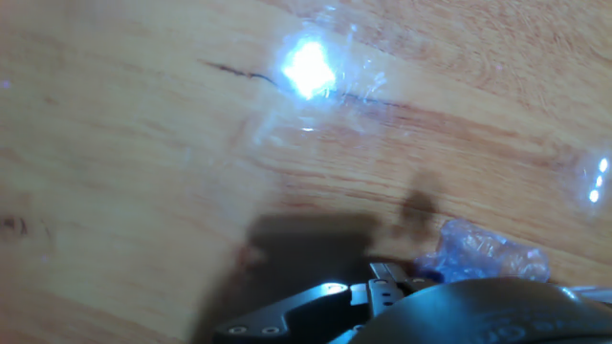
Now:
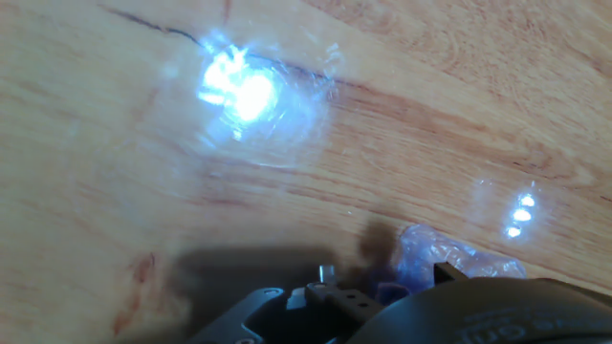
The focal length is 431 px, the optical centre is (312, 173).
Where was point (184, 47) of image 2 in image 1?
[263, 87]
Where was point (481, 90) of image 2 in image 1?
[511, 101]
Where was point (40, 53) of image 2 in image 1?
[159, 100]
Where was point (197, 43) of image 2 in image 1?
[273, 83]
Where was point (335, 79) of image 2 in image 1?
[383, 102]
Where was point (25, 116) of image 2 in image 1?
[152, 147]
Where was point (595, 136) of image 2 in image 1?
out of view
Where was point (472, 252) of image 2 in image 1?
[503, 241]
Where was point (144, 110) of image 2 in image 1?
[236, 137]
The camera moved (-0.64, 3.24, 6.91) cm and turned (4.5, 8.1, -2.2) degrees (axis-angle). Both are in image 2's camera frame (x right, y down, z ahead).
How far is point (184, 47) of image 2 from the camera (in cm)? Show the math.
In image 1: (263, 87)
Lens distortion: small
Without the rotation = (263, 87) rotated by (-4.5, -8.1, 2.2) degrees = (204, 117)
Shift in y = 117 - 47 = 70 px
Pixels from centre = 117 - 173 = -56 px
Depth = (focal length * move down - pixels from centre * move ahead) / shift = (431 * 3.24 - (-56) * 6.91) / 70 = (1396.44 - (-386.96)) / 70 = 1783.4 / 70 = 25.5 cm
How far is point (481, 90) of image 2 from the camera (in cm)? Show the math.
In image 1: (511, 101)
Lens distortion: small
Without the rotation = (511, 101) rotated by (-4.5, -8.1, 2.2) degrees = (442, 144)
Shift in y = 144 - 90 = 54 px
Pixels from centre = 144 - 173 = -29 px
Depth = (focal length * move down - pixels from centre * move ahead) / shift = (431 * 3.24 - (-29) * 6.91) / 54 = (1396.44 - (-200.39)) / 54 = 1596.83 / 54 = 29.6 cm
